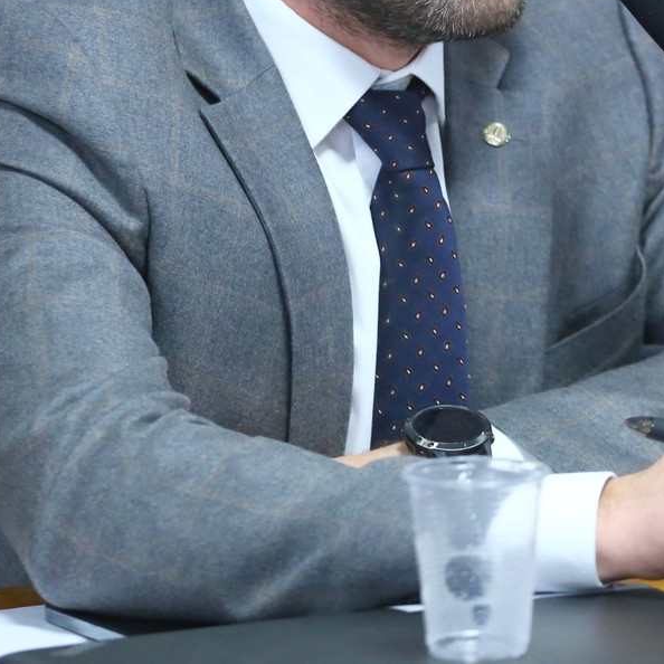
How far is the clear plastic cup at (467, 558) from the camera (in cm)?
227.0
